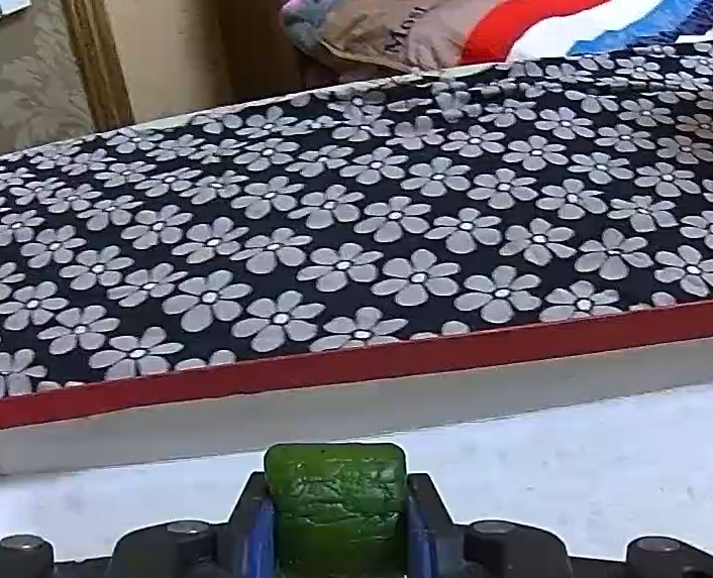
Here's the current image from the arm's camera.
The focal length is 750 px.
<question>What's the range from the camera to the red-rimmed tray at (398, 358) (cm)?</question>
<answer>About 24.0 cm</answer>
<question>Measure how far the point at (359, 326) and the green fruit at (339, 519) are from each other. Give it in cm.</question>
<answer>About 18.0 cm</answer>
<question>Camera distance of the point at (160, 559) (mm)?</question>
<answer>About 89 mm</answer>
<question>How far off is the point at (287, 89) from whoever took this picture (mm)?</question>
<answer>About 1144 mm</answer>
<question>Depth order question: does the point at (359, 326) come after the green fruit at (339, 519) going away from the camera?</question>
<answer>Yes</answer>
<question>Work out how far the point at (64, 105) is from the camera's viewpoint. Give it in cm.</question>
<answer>About 95.3 cm</answer>
